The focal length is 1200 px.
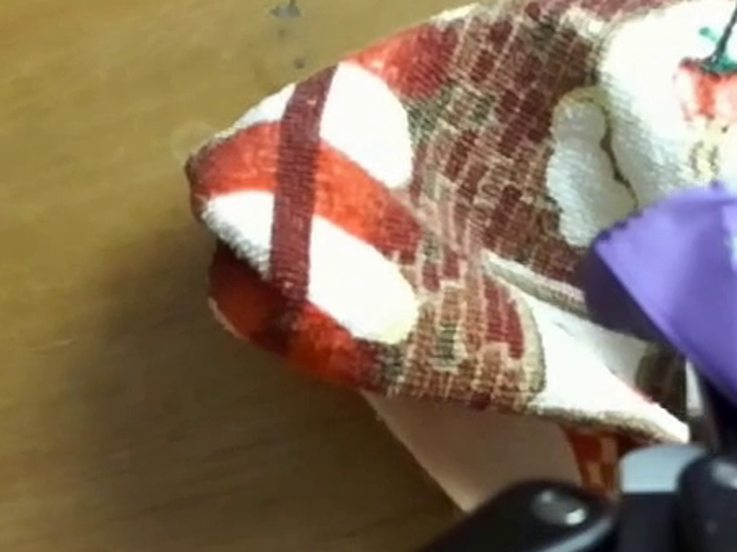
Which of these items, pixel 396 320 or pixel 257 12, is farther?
pixel 257 12

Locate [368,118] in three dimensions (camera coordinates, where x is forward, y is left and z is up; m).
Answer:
(0.285, -0.001, 0.037)

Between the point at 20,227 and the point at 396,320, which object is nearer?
the point at 396,320

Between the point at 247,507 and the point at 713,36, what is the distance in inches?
6.82

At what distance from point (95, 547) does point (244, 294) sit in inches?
3.96

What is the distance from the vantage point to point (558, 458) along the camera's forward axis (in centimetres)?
30.2

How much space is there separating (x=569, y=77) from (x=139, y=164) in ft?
0.38

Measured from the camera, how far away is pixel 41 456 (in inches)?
13.02

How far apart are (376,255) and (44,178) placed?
110mm

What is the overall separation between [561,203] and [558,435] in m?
0.06

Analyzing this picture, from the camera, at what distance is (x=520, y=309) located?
0.28 metres

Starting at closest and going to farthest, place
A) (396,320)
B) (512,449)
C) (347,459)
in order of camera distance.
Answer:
(396,320)
(512,449)
(347,459)

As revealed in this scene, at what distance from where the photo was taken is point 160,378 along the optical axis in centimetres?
33.0

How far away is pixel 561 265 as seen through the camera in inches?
12.05

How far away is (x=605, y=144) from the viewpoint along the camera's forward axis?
0.29 meters

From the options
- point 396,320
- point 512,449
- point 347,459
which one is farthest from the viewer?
point 347,459

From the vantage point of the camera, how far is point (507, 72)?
0.987ft

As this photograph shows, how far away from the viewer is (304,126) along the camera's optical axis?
27.9 cm

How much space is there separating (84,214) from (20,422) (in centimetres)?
5.6

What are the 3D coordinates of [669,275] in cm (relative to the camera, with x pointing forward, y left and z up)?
(13.8, -3.5, 0.0)

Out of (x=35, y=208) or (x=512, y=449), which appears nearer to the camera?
(x=512, y=449)

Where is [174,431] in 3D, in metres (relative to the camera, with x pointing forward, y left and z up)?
(0.330, 0.050, -0.041)

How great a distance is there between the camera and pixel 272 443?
0.33 metres
